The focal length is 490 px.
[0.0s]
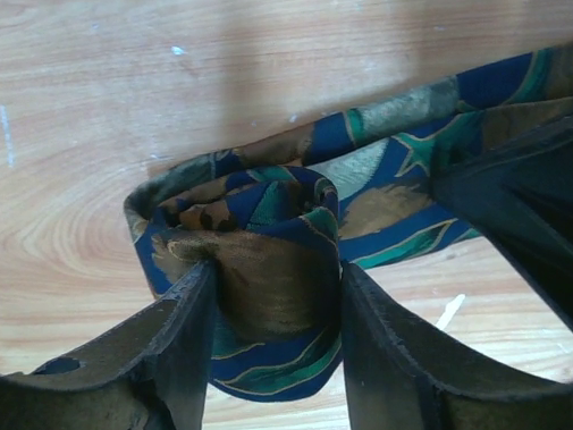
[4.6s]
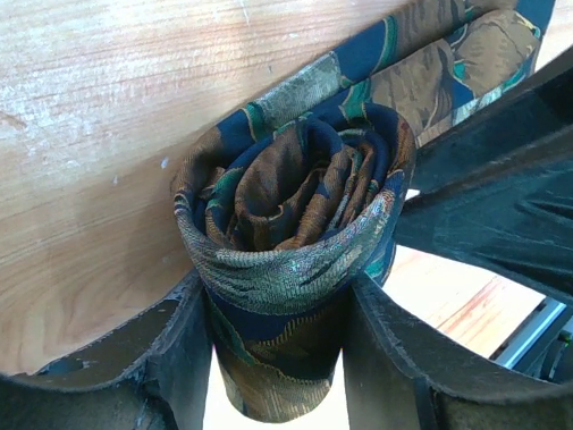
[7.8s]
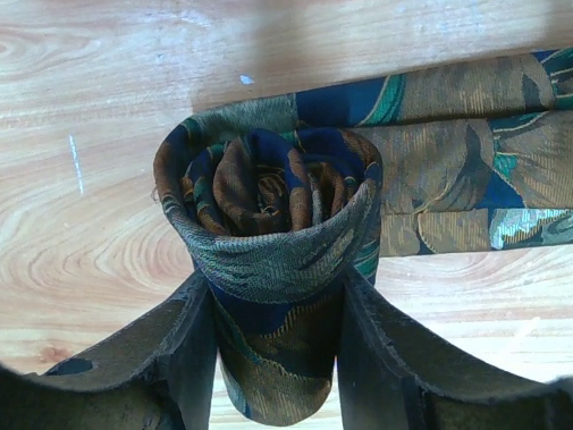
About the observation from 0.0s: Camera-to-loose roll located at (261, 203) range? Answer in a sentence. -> The loose roll located at (261, 203) lies at roughly 6.3 in from the camera.
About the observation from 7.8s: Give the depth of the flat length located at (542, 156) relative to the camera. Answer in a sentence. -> The flat length located at (542, 156) appears at a camera distance of 6.2 in.
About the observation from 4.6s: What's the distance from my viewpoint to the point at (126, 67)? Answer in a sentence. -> Along the camera's viewing axis, the point at (126, 67) is 4.9 in out.
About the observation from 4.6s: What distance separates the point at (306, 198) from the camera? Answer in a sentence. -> The distance from the camera to the point at (306, 198) is 5.1 in.
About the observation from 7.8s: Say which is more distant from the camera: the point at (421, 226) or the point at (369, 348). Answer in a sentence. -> Of the point at (421, 226) and the point at (369, 348), the camera is farther from the point at (421, 226).
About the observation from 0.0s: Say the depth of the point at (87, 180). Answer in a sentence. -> The point at (87, 180) lies at roughly 7.4 in from the camera.
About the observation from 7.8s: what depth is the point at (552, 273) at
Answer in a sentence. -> The point at (552, 273) is at a depth of 7.8 in.
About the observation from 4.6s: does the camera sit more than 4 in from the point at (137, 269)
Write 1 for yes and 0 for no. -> 1
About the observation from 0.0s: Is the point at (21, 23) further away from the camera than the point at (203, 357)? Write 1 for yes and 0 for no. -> 1
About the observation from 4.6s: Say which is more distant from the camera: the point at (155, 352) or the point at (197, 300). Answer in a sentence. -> From the camera's viewpoint, the farther of the point at (155, 352) and the point at (197, 300) is the point at (197, 300).
